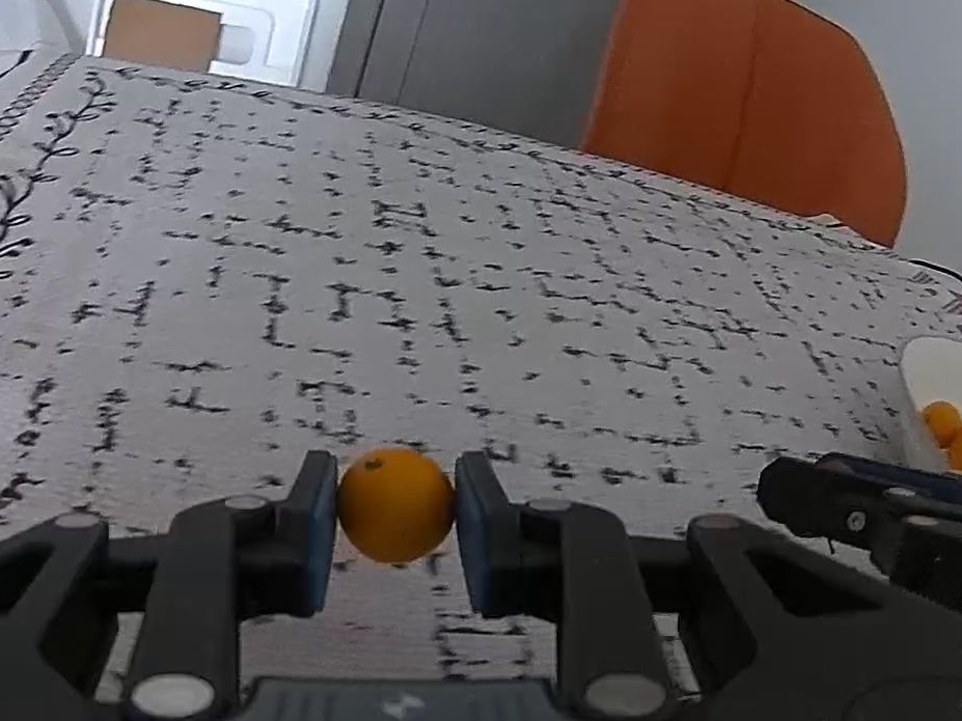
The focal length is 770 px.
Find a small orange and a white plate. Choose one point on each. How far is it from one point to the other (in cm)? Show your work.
Small orange: at (393, 495), depth ≈ 12.5 cm
White plate: at (940, 369), depth ≈ 32.3 cm
Offset in the image plane ≈ 27.7 cm
Depth offset = 32.3 - 12.5 = 19.8 cm
Straight-line distance = √(offset in the image plane² + depth offset²) = √(27.7² + 19.8²) = 34.0 cm
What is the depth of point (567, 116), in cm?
179.4
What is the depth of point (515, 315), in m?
0.303
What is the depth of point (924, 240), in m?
1.058
